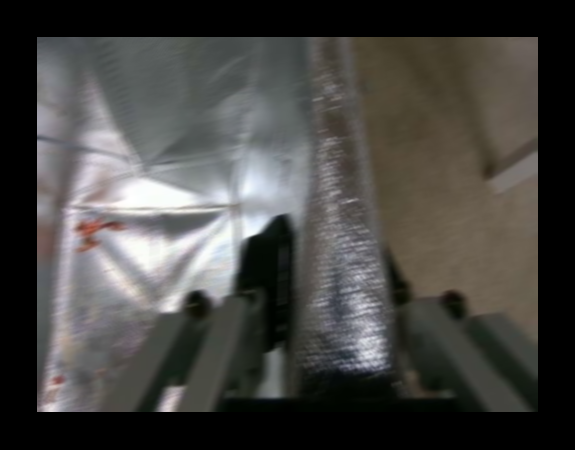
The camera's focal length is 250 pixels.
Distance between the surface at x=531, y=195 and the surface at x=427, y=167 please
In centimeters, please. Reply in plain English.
Somewhere around 24.8 centimeters.

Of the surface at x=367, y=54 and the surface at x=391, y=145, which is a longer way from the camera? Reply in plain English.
The surface at x=367, y=54 is further away.

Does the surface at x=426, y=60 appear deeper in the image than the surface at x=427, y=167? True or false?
true

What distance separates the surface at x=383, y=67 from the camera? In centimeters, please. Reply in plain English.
50.7 centimeters.

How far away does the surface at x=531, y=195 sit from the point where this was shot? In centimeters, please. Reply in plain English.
That's 50.1 centimeters.

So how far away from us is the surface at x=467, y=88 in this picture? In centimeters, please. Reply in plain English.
The camera is 56.8 centimeters from the surface at x=467, y=88.

